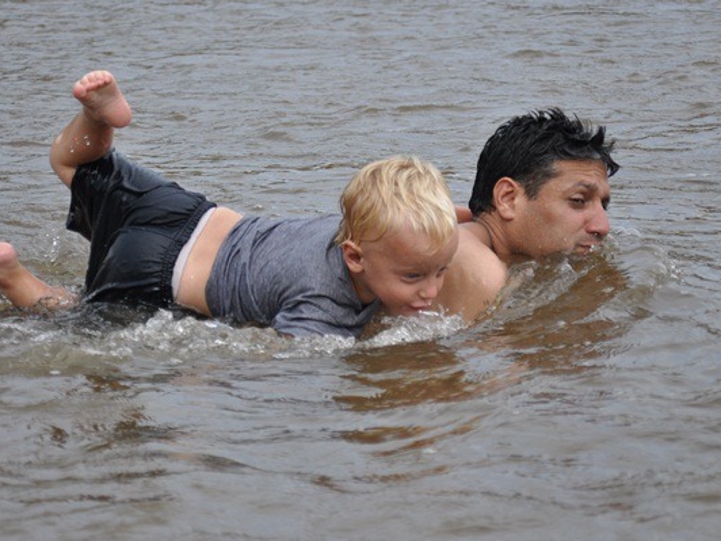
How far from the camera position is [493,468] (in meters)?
6.58

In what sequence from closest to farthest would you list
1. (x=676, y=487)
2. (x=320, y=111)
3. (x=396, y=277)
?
(x=676, y=487) → (x=396, y=277) → (x=320, y=111)

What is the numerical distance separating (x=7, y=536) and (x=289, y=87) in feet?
46.4

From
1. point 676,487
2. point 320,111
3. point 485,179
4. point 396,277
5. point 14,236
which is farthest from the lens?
point 320,111

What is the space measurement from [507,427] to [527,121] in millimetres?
3863

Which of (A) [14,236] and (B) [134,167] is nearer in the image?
(B) [134,167]

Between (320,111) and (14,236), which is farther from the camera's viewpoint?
(320,111)

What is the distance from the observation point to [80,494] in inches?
247

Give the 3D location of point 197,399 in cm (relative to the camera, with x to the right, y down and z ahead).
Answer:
(-48, 38, 782)

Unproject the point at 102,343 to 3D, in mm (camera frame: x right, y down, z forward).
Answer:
(-882, 250, 9066)

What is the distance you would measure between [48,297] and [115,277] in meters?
0.49

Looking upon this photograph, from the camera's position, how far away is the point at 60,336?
9292mm

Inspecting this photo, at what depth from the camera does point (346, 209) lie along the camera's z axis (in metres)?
9.16

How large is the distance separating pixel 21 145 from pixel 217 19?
31.4 feet

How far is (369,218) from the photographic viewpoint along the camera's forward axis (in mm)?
8930

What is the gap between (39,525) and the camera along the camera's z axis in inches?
235

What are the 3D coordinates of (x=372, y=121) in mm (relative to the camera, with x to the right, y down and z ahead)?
(77, -999, 17797)

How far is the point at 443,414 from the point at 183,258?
2.72 m

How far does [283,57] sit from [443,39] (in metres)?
1.78

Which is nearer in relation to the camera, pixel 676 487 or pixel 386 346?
pixel 676 487

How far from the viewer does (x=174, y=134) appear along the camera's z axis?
17.6 metres

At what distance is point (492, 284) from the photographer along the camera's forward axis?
32.1ft

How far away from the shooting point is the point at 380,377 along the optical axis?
8344 mm
